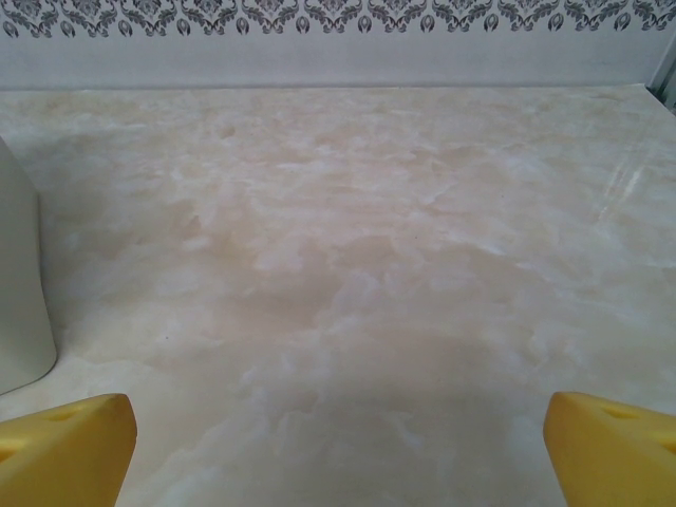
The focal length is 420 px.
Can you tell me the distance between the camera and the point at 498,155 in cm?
31.1

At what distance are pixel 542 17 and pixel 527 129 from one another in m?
0.136

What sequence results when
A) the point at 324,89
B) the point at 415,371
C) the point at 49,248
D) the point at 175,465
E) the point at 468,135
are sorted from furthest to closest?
the point at 324,89 → the point at 468,135 → the point at 49,248 → the point at 415,371 → the point at 175,465

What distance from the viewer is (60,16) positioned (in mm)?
406

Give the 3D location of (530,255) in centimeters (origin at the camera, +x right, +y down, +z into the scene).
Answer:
(11.1, -0.2, 23.9)

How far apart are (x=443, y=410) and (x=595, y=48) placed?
40.5 cm

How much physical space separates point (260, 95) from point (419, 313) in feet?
0.911

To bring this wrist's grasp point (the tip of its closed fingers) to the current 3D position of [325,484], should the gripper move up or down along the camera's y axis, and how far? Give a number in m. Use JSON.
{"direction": "down", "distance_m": 0.052}

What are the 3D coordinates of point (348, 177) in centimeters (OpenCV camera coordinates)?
(0.7, -5.7, 29.6)

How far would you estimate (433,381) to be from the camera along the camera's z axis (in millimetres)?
187

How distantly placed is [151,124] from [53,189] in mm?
101

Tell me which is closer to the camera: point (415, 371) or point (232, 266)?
point (415, 371)

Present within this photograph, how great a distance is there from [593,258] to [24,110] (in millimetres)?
483

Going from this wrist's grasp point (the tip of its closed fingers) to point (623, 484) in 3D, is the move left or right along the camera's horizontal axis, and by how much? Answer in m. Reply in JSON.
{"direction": "right", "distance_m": 0.048}

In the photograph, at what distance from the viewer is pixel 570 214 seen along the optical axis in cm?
26.2

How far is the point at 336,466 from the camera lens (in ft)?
0.537

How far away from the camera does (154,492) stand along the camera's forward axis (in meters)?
0.159

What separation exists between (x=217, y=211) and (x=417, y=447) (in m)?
0.188

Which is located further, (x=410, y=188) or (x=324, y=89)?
(x=324, y=89)

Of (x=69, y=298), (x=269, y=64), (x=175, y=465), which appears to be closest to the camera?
(x=175, y=465)

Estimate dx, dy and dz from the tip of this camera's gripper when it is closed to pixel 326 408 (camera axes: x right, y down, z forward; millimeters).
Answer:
(-6, 30, 87)

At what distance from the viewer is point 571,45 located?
15.77 inches

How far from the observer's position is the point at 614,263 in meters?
0.233

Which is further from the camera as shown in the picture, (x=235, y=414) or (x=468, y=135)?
(x=468, y=135)

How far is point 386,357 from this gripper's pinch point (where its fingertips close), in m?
0.106

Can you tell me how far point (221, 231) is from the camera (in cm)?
26.0

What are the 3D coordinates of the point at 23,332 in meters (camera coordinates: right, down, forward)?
(-0.137, 0.032, 0.179)
